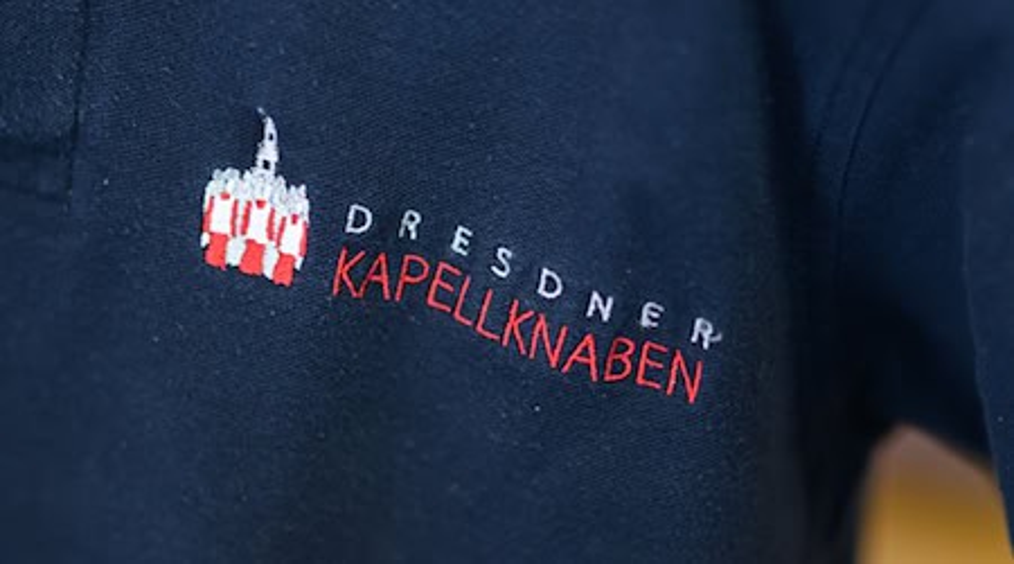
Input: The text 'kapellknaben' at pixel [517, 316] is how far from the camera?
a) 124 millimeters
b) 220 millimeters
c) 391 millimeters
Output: c) 391 millimeters
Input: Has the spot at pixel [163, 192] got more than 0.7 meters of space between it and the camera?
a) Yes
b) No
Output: b) No
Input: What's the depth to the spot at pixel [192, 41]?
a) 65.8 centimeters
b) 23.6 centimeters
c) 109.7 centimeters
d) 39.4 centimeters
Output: d) 39.4 centimeters
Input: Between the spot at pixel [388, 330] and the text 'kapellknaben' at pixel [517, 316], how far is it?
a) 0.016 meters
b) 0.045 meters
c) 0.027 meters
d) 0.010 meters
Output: c) 0.027 meters
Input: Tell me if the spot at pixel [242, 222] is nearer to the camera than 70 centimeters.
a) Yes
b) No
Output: a) Yes
